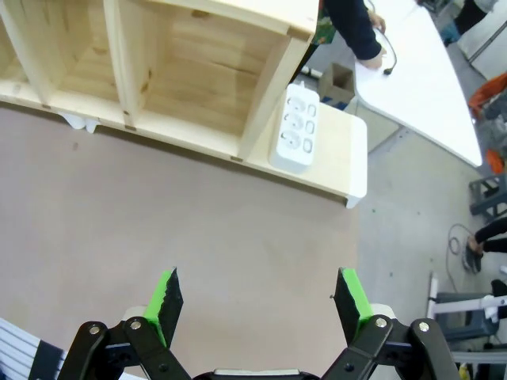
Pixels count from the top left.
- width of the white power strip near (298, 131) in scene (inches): 2.8
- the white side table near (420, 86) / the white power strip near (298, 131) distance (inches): 27.4
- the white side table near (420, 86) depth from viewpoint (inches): 34.2
